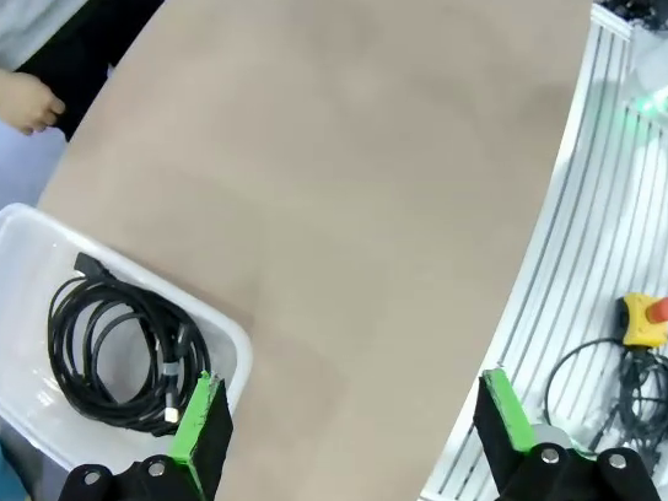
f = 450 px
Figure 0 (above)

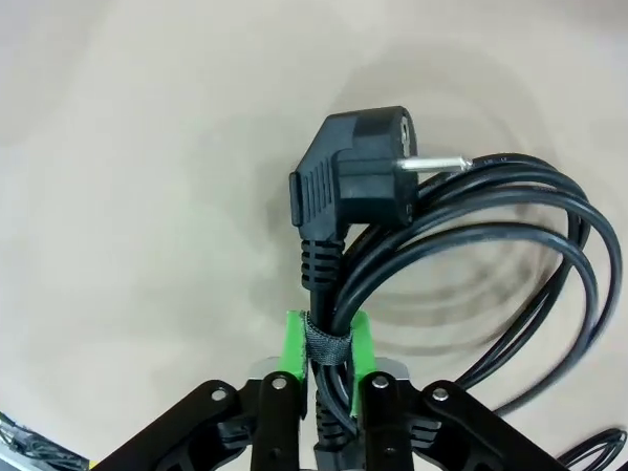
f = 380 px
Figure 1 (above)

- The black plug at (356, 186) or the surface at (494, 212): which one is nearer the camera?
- The black plug at (356, 186)
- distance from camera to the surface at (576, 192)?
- 126 millimetres
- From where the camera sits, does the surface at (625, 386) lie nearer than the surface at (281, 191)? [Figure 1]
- No
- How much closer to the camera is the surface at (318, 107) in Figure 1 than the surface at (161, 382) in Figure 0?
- 251 millimetres
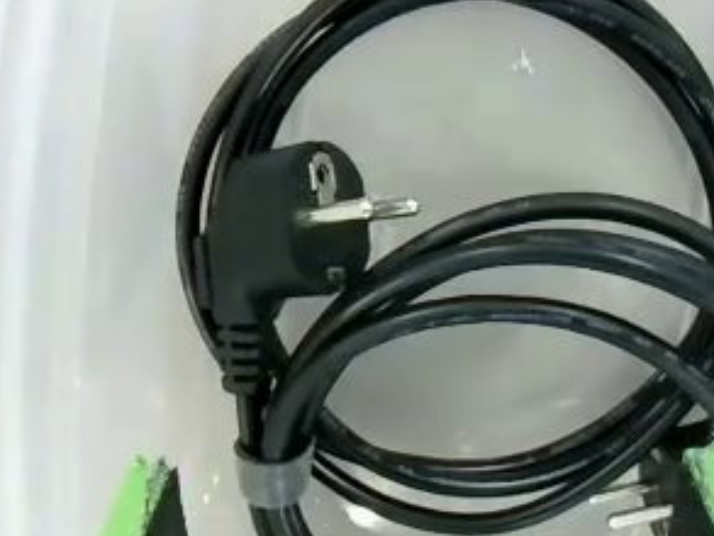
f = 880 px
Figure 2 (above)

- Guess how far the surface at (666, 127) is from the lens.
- 238 millimetres
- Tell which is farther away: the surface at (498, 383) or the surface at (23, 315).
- The surface at (498, 383)
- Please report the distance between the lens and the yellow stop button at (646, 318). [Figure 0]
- 562 millimetres
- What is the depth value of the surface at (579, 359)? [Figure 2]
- 253 millimetres
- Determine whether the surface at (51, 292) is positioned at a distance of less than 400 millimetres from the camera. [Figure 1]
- Yes
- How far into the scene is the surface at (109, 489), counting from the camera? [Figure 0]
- 84 millimetres
